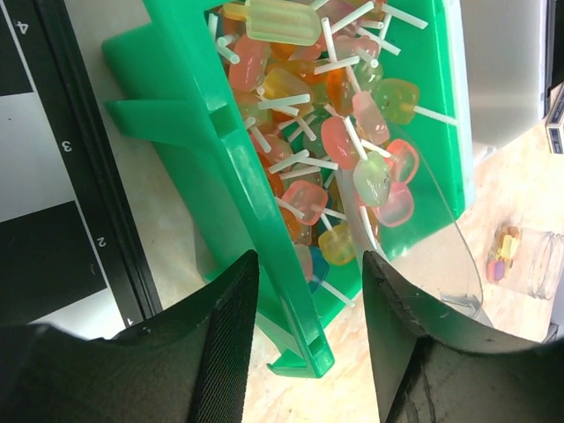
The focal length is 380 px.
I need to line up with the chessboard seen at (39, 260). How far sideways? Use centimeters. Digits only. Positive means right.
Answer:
-9.0
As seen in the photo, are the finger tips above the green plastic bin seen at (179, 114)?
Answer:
no
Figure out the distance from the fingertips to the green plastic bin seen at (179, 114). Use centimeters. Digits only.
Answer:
7.5
